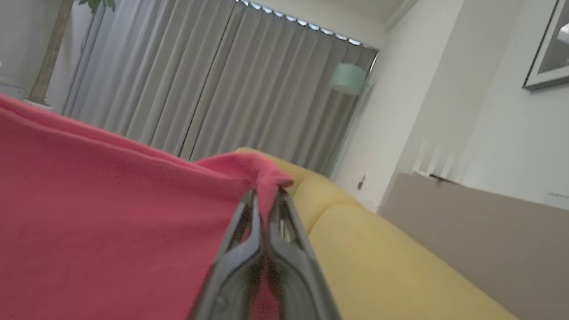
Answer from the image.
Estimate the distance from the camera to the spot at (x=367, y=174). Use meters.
Looks like 2.2m.
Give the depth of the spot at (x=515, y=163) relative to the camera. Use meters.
Somewhere near 1.3m.
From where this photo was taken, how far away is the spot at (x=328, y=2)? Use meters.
Estimated at 3.5m.
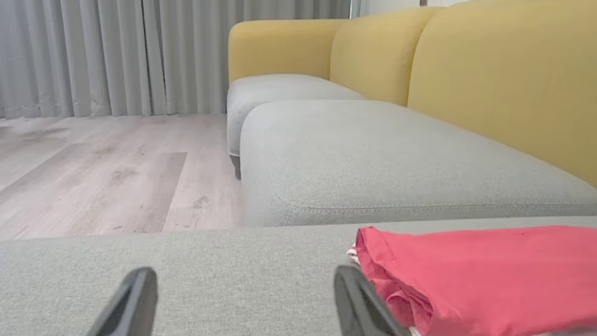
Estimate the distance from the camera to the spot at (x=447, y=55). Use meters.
Looks like 1.5m.
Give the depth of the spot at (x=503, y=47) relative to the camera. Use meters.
Somewhere near 1.2m.
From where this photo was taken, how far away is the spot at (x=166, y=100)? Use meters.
Estimated at 3.6m.
